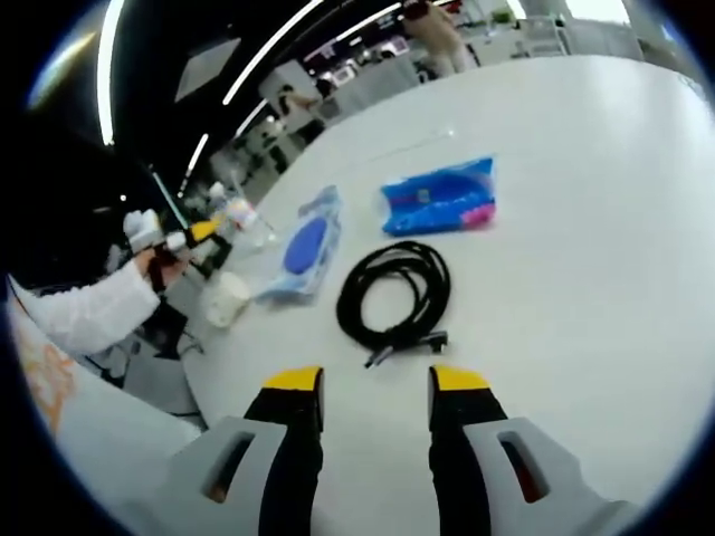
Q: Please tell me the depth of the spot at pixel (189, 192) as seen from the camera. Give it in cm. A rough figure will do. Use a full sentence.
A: From the lens, the spot at pixel (189, 192) is about 383 centimetres away.
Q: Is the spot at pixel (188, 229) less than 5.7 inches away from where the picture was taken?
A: no
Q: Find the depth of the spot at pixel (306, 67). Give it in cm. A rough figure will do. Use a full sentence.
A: In camera coordinates, the spot at pixel (306, 67) has a depth of 274 centimetres.
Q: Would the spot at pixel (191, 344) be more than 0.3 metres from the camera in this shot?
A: yes
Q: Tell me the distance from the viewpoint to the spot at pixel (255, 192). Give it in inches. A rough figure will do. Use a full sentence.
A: From the viewpoint of this photo, the spot at pixel (255, 192) is 163 inches away.
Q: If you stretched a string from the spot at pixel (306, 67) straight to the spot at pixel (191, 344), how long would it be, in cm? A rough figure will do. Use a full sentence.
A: Taking depth into account, the spot at pixel (306, 67) and the spot at pixel (191, 344) are 408 centimetres apart.
